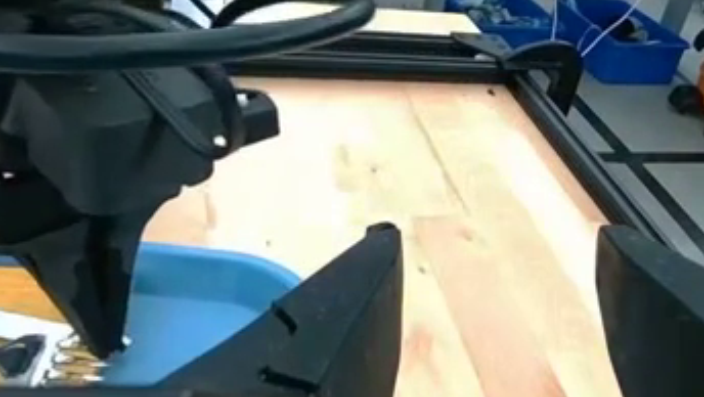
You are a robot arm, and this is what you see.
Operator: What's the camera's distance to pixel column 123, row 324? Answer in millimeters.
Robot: Approximately 300 millimeters.
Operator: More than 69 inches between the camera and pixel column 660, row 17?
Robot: yes
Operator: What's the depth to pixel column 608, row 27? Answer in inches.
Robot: That's 109.8 inches.
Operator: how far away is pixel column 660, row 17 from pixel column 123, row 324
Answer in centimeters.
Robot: 330.0 centimeters or so.
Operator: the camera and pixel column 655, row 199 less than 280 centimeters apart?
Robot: yes
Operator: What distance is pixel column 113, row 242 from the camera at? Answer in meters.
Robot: Looks like 0.281 meters.
